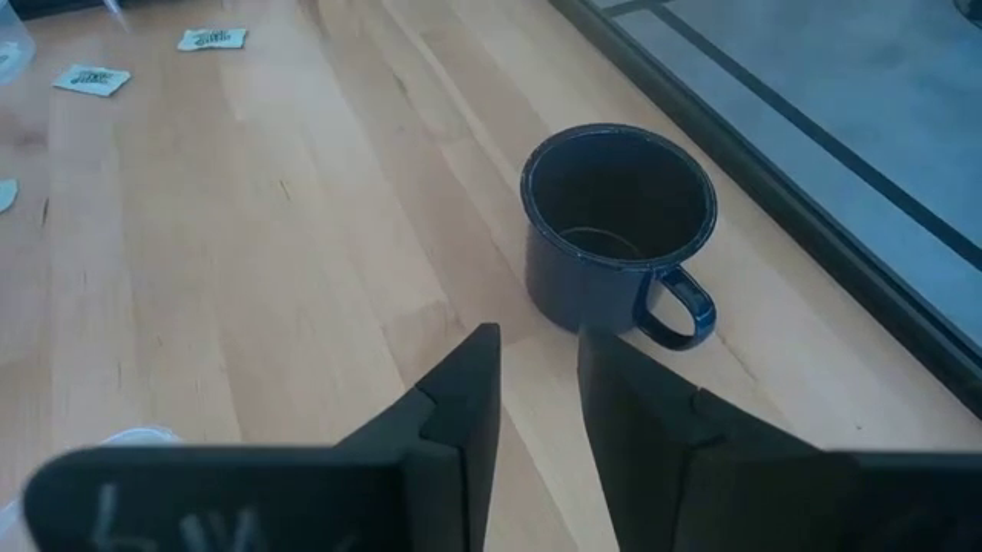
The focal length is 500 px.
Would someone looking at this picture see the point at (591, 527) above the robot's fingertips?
no
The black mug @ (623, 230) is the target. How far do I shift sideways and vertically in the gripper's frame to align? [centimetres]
right 7.7 and down 3.4
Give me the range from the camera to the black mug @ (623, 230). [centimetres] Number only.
33.6
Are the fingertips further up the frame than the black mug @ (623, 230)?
no
